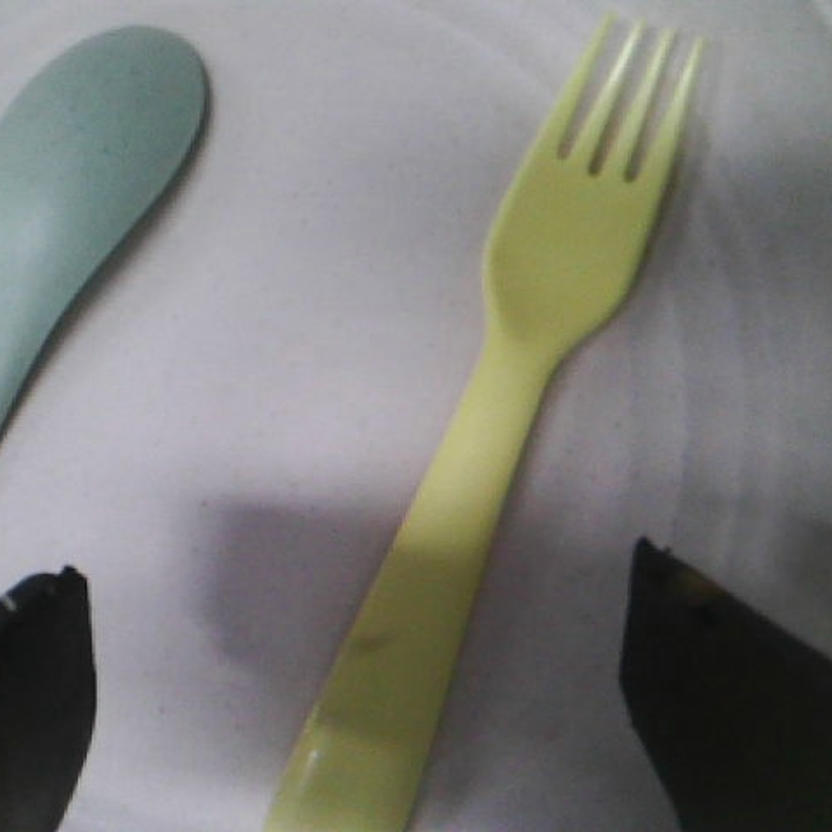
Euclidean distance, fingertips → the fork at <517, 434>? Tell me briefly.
Close to 4.8 cm.
